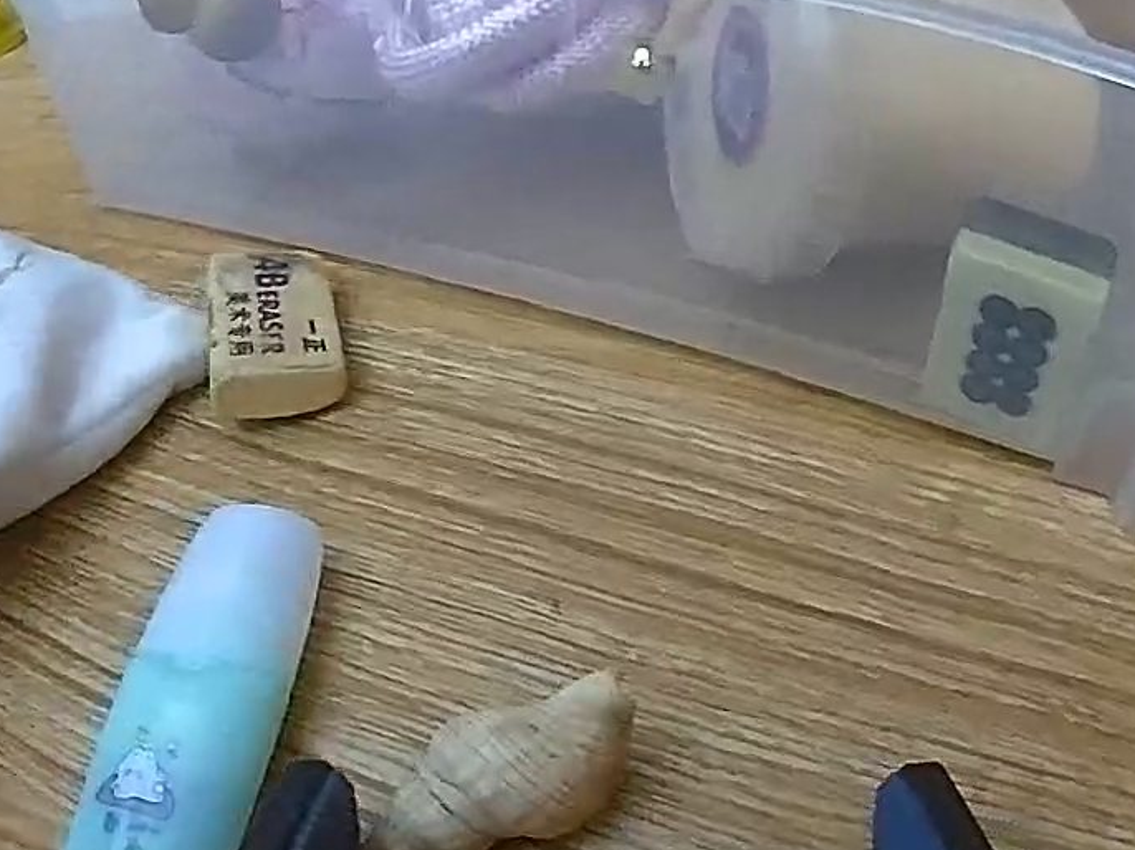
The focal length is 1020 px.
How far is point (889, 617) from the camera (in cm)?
14.4
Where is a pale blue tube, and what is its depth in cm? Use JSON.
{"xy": [197, 713], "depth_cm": 12.3}
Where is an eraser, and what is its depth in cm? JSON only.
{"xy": [280, 361], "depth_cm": 17.0}
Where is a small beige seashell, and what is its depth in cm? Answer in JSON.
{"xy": [492, 779], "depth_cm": 11.9}
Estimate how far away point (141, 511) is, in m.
0.165
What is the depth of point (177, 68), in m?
0.180
